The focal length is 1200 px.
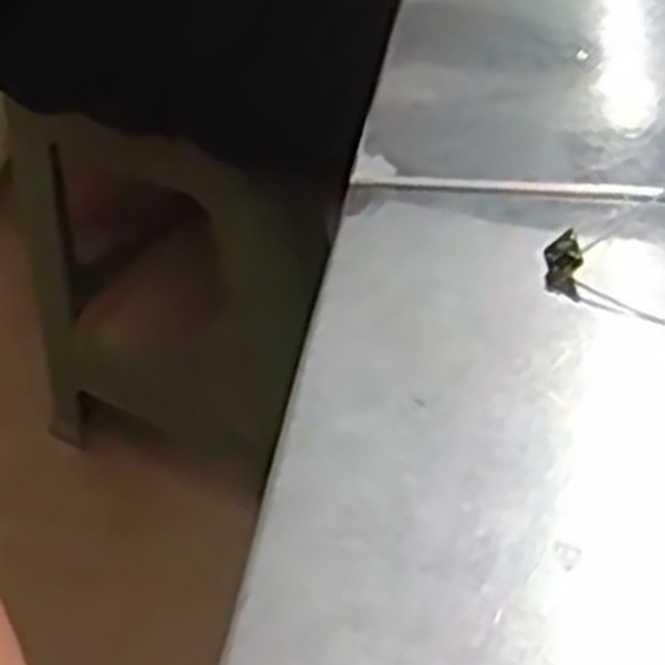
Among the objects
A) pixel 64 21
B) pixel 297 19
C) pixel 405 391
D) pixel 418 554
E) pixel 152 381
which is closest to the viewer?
pixel 418 554

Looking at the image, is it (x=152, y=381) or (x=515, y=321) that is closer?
(x=515, y=321)

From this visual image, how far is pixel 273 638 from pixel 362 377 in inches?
3.13

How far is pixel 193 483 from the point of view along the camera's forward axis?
3.791ft

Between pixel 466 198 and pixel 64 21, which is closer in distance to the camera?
pixel 466 198

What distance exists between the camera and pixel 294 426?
0.33 meters

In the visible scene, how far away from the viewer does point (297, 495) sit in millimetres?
310

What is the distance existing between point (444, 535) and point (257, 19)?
1.688ft

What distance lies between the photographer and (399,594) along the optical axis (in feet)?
0.95

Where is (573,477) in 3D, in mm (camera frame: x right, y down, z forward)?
(62, 37, 307)

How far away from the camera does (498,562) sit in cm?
29.1

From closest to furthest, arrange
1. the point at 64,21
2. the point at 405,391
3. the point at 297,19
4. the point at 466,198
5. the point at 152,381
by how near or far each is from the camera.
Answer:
1. the point at 405,391
2. the point at 466,198
3. the point at 297,19
4. the point at 64,21
5. the point at 152,381

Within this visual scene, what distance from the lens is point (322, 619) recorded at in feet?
0.94

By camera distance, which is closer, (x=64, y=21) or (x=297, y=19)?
(x=297, y=19)

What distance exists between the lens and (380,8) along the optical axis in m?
0.71

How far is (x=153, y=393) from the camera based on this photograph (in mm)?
1177

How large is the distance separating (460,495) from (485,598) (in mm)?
30

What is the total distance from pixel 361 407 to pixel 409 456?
2.1 cm

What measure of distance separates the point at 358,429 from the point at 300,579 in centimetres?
4.6

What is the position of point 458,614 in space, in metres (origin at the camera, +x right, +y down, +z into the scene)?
(0.030, 0.066, 0.285)

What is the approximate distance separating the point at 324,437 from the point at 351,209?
0.10 metres

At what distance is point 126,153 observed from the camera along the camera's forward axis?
2.997ft

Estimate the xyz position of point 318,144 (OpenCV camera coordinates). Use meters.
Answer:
(-0.009, -0.122, 0.780)
